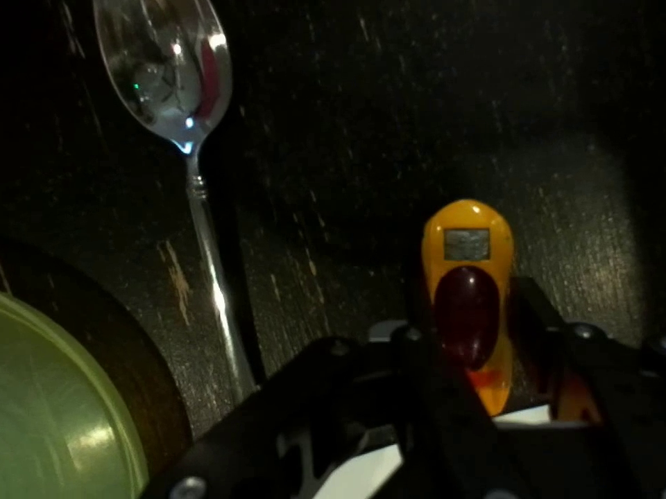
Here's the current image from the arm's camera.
Seen from the camera, the spot at pixel (207,350) lies at a depth of 0.203 m.
The distance between the lens and the spot at pixel (225,434) is 0.095 m.
Measured from the camera, the spot at pixel (512,473) is 0.072 m away.
In camera coordinates, the spot at pixel (319,119) has a depth of 0.187 m.
Depth comparison of the spot at pixel (578,102) and the spot at pixel (470,466): the farther is the spot at pixel (578,102).
Relative to the camera, the spot at pixel (365,475) sits at a depth of 0.197 m.
